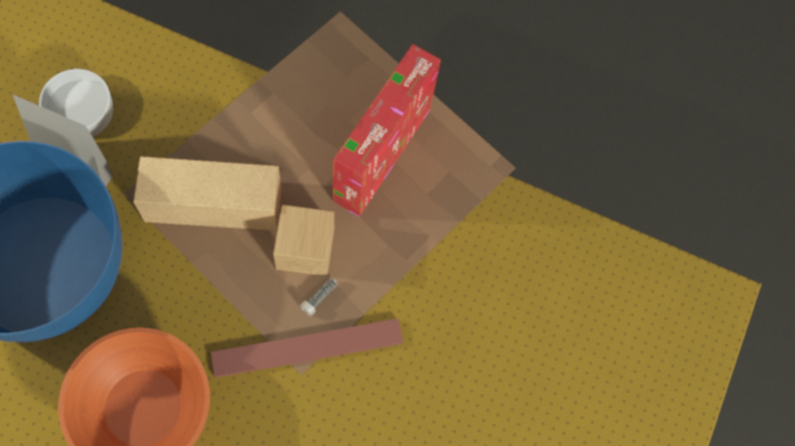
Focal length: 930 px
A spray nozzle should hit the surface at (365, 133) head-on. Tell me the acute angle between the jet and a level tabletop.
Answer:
roughly 90°
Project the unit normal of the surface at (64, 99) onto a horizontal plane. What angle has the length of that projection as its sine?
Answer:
roughly 0°
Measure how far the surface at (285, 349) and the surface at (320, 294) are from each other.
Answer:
roughly 64 mm
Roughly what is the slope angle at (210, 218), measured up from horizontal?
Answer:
roughly 90°
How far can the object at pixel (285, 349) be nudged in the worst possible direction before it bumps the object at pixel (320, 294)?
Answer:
roughly 18 mm
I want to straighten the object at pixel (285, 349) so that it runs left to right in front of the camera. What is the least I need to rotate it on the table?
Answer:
roughly 11°
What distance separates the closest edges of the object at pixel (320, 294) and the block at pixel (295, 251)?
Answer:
roughly 6 mm
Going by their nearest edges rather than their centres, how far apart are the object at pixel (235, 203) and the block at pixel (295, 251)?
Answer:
roughly 6 mm
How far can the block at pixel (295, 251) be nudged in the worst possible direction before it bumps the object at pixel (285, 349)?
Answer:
roughly 57 mm
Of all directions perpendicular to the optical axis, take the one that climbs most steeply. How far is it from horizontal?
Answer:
roughly 20°
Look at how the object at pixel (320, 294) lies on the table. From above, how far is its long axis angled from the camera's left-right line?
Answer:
roughly 48°
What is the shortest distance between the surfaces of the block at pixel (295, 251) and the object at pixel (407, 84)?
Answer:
roughly 25 mm
